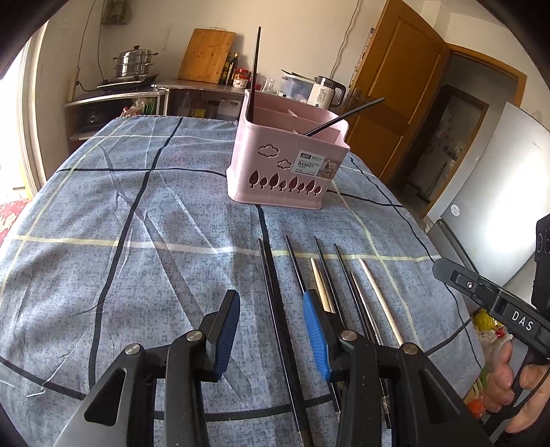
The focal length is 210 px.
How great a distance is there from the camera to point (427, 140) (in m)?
2.377

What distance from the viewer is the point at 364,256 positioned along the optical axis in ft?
0.904

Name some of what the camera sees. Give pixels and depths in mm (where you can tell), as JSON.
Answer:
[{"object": "blue checked cloth", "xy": [138, 224], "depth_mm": 203}, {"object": "cutting board", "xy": [206, 55]}, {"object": "steamer pot", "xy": [134, 64]}, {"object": "pink divided basket", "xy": [285, 165], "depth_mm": 262}, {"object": "fridge", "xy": [498, 193]}]

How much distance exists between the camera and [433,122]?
7.039 feet

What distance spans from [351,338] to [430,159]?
3.980 meters

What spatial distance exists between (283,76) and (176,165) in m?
1.409

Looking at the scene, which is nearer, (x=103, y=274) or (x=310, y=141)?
(x=103, y=274)

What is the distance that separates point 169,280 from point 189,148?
0.897ft

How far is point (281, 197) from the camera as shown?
0.988 ft

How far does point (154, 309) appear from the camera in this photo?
0.151 meters

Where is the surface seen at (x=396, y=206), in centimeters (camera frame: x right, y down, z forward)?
(29.6, -8.1, 44.0)

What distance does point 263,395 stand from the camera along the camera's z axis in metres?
0.130

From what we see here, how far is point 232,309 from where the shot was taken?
105mm

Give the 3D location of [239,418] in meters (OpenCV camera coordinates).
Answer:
(-0.024, 0.129, 0.112)

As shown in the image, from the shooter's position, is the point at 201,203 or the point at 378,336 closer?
the point at 378,336

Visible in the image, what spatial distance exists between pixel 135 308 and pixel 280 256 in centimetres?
15.8

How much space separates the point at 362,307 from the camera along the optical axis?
0.215 meters

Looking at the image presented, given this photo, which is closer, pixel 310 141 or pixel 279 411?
pixel 279 411
